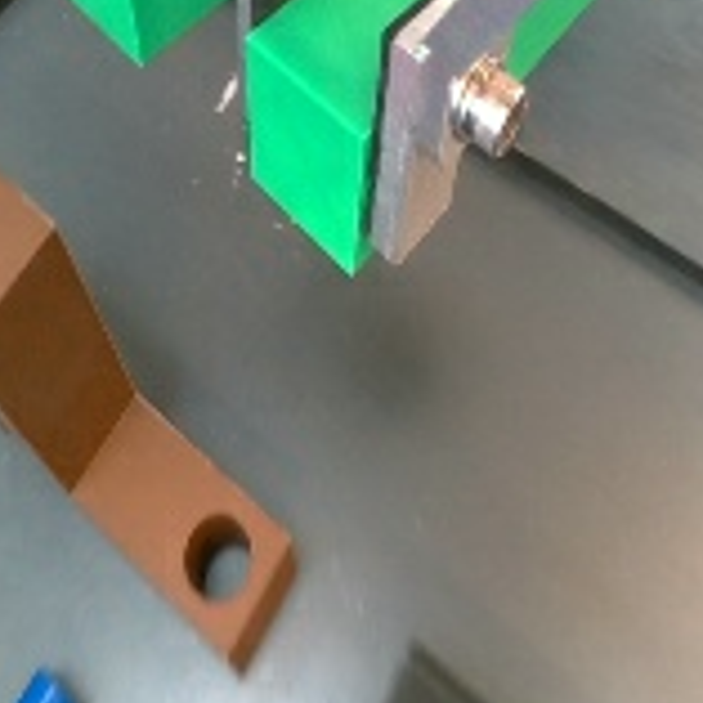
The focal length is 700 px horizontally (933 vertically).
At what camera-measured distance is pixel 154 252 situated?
268 mm

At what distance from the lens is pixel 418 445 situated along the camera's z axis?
24.4 centimetres

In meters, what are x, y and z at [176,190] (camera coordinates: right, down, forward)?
(-0.071, -0.049, 0.279)

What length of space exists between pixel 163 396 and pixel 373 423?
0.075 metres

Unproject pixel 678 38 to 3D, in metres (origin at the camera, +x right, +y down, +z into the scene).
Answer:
(0.114, -0.083, 0.249)

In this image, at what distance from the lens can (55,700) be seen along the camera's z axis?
0.649ft

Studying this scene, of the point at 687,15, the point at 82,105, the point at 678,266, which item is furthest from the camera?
the point at 82,105

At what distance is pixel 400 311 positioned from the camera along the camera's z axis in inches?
10.30

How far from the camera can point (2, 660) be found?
8.54 inches

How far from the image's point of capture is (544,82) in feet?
0.883

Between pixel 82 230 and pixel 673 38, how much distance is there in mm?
227

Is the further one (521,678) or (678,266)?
(678,266)

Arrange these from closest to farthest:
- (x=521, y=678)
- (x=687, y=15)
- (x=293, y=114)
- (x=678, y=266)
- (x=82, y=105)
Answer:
(x=293, y=114), (x=521, y=678), (x=687, y=15), (x=678, y=266), (x=82, y=105)

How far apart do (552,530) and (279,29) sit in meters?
0.154

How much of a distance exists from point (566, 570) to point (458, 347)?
0.066m

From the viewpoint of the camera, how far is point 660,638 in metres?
0.224

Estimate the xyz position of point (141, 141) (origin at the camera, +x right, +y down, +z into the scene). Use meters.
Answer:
(-0.089, -0.067, 0.287)

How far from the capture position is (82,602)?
8.80 inches

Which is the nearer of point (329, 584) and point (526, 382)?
point (329, 584)

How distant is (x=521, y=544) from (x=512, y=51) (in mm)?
122

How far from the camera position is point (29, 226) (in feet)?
0.500

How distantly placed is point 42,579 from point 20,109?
15.9cm

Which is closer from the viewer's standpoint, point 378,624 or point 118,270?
point 378,624
